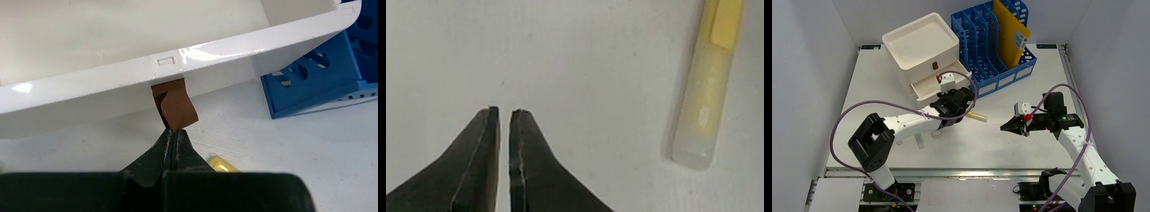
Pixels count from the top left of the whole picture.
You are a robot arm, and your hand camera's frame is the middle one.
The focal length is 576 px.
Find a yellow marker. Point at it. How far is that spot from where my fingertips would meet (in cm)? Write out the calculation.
Where the fingertips would meet: pixel (504, 125), depth ≈ 14.9 cm
Yellow marker: pixel (704, 79), depth ≈ 33.6 cm
Ahead = object depth − fingertip depth = 33.6 − 14.9 = 18.7 cm
Right of the fingertips ≈ 10.9 cm
Down from the fingertips ≈ -0.6 cm
Straight-line distance = √(ahead² + right² + down²) = √(18.7² + 10.9² + (-0.6)²) = 21.7 cm
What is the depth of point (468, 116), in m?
0.318
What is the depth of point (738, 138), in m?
0.338
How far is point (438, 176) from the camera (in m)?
0.099
